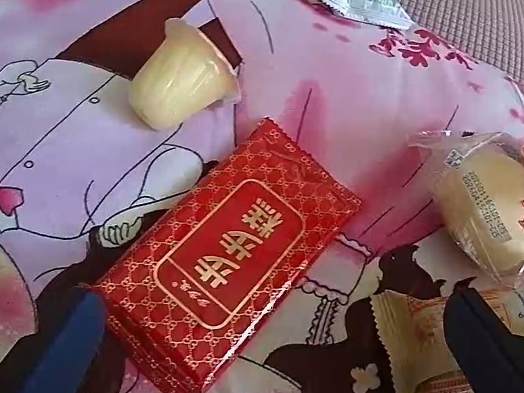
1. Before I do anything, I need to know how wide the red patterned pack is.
I'd put it at 0.053 m.
